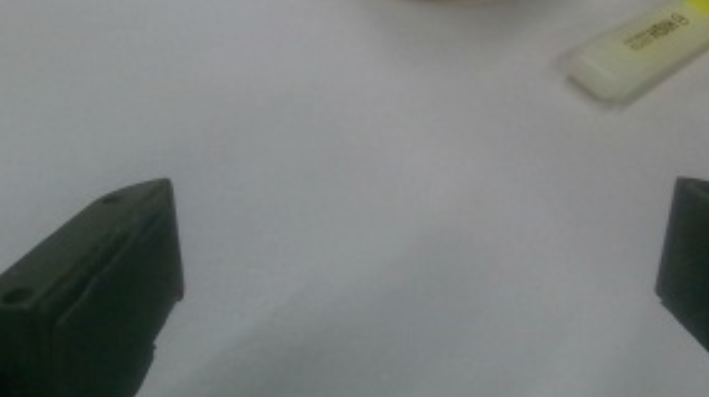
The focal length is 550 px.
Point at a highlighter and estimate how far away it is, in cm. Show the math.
Pixel: (659, 41)
Endpoints: (646, 13), (676, 66)
Size in the image = √((676 − 646)² + (66 − 13)²) = 61 px
Actual size ≈ 2.6 cm
Distance from the camera = focal length × actual size / size in the image = 550 × 2.6 / 61 = 23.4 cm
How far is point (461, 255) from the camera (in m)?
0.156
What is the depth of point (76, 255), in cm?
6.8
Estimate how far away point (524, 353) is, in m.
0.140
